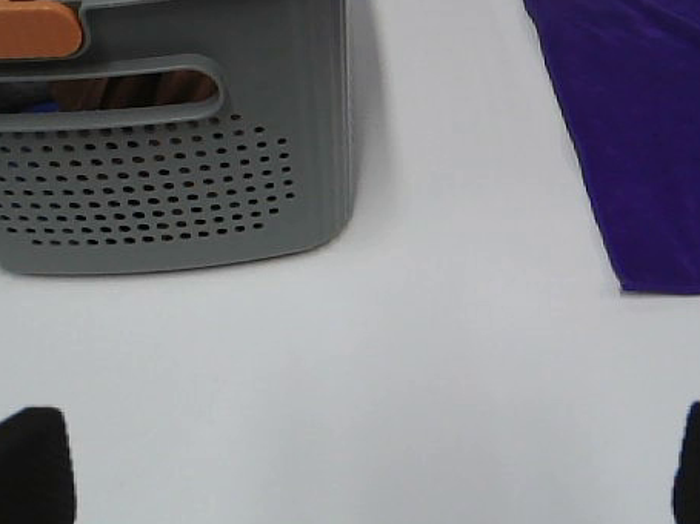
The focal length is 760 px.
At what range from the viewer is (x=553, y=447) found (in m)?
0.379

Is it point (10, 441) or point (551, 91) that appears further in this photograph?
point (551, 91)

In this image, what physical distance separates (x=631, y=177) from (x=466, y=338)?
0.170 metres

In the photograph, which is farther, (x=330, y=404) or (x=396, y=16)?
(x=396, y=16)

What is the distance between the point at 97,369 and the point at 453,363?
19.5 cm

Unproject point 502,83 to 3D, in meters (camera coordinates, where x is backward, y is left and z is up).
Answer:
(-0.564, -0.114, 0.133)

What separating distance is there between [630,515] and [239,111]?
10.49 inches

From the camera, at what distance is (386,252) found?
0.466 m

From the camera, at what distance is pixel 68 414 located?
0.407 metres

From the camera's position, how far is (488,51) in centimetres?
59.1

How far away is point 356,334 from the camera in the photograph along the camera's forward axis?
0.429 m

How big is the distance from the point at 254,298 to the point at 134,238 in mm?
75

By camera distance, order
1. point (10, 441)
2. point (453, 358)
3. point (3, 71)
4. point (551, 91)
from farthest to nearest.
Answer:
point (551, 91), point (453, 358), point (3, 71), point (10, 441)

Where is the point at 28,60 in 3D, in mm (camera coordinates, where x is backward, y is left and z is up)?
(-324, 134, 84)

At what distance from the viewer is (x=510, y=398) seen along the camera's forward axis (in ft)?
1.305

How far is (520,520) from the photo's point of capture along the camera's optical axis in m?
0.357

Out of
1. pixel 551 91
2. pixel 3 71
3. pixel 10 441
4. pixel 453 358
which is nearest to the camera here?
pixel 10 441

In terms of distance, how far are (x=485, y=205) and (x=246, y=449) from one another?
0.710 feet

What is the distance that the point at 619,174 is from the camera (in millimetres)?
495

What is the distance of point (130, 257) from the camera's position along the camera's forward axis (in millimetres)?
446

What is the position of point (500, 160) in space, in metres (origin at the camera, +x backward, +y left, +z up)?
(-0.512, -0.102, 0.069)

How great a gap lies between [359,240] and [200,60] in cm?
17.2

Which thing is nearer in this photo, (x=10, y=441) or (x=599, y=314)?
(x=10, y=441)
